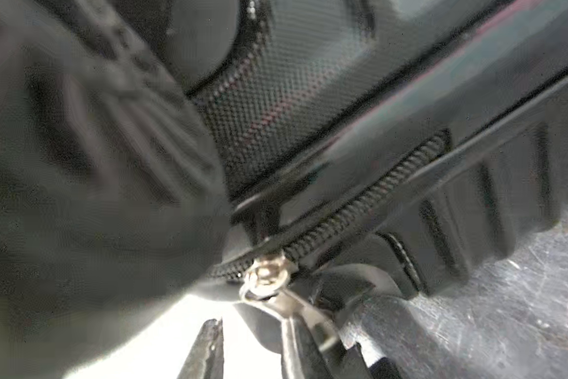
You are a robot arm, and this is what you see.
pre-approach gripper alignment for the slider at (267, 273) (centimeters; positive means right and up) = (+0.3, +2.1)
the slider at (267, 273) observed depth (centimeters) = 9.1
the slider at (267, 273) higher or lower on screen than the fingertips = higher
